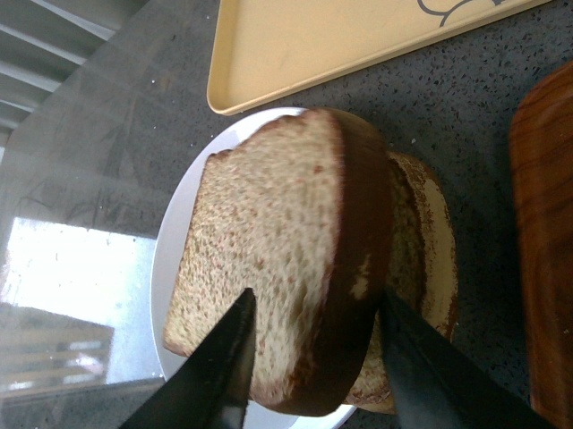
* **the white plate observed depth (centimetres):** 27.7
